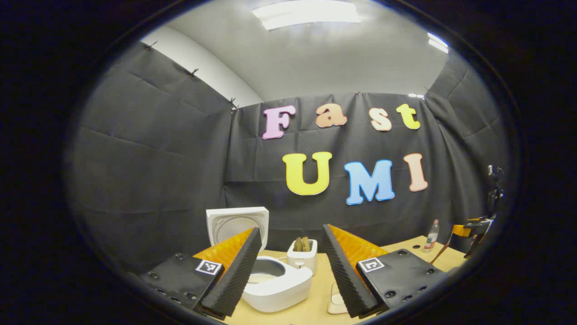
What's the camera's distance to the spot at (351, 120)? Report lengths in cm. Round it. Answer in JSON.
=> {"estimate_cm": 107}
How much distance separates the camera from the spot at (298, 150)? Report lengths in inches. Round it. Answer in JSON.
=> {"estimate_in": 44}
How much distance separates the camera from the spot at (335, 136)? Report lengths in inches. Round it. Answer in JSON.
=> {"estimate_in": 42}
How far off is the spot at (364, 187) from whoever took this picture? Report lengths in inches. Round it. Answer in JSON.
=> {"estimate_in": 35}
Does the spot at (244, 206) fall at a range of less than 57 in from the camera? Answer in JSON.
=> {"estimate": true}
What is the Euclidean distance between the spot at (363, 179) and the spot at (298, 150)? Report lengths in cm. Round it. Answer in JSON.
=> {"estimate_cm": 54}
